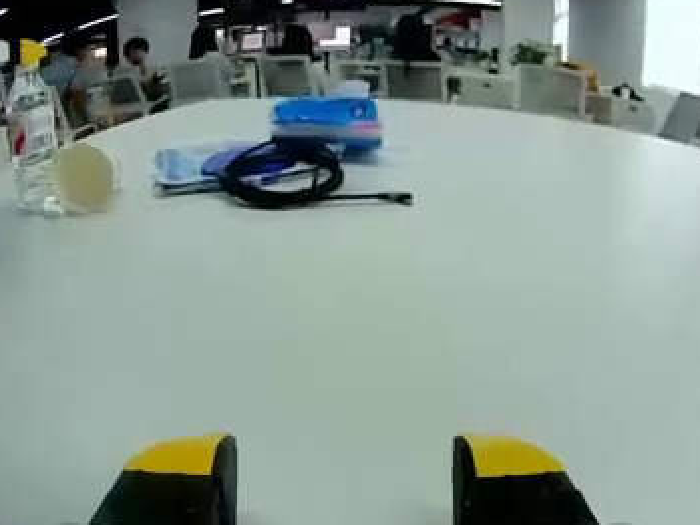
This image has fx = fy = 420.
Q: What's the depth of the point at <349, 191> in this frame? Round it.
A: 16 inches.
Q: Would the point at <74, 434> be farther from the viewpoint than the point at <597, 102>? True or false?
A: False.
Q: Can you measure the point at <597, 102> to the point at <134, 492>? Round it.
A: 144 inches.
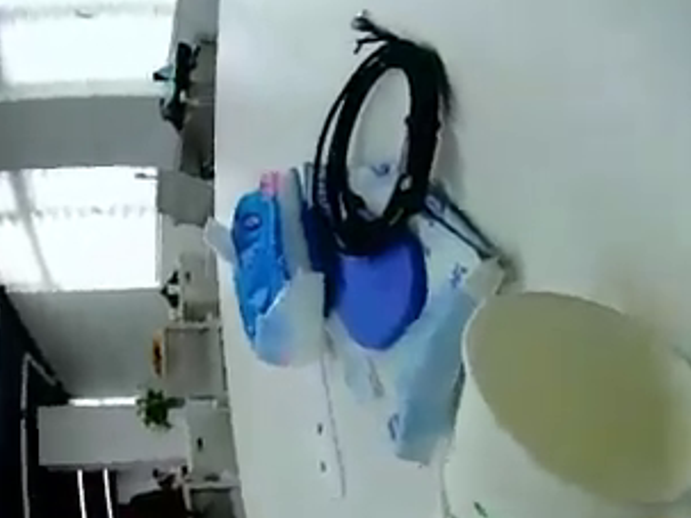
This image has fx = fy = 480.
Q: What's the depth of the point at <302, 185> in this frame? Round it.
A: 15 inches.
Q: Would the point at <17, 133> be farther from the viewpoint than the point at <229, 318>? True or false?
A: True.
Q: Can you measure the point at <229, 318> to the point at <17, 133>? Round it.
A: 116 inches.
